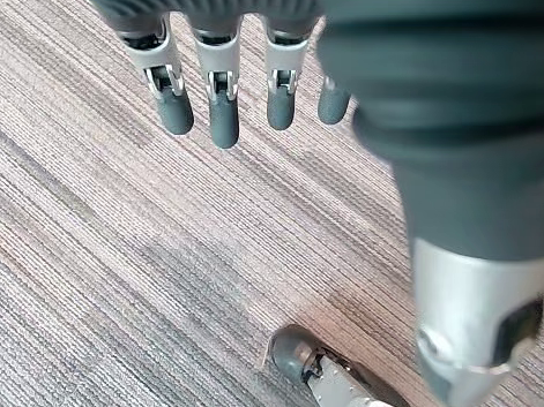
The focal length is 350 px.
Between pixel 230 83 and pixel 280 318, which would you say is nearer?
pixel 230 83

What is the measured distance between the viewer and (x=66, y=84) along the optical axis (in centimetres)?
48.5

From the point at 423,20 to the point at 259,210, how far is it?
424 mm

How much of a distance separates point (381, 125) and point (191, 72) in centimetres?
50.3

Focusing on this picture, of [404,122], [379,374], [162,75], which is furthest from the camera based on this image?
[379,374]

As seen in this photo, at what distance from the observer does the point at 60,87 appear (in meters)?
0.483

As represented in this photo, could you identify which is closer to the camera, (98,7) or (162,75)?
(98,7)

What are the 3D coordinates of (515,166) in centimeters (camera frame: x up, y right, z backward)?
(0.6, 3.7, -5.5)

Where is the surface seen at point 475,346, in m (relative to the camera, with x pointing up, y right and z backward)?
(-0.028, 0.040, -0.073)

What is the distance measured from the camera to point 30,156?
0.457 meters

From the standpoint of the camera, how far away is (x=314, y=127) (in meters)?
0.512

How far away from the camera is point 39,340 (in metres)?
0.403

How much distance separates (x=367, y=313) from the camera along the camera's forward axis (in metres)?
0.453

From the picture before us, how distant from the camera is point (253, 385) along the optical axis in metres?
0.424

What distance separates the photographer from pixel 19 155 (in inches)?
17.93

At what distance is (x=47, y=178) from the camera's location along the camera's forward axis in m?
0.453

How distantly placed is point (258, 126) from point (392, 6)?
0.460 m

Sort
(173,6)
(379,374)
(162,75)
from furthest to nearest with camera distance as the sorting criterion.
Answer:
1. (379,374)
2. (162,75)
3. (173,6)

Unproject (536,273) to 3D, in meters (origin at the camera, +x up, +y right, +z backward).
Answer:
(-0.012, 0.047, -0.066)

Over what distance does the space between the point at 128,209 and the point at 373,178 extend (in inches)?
13.41

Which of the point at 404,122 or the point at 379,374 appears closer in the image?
the point at 404,122

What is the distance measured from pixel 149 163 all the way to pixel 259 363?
0.297 m

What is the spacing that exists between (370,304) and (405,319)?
0.156ft
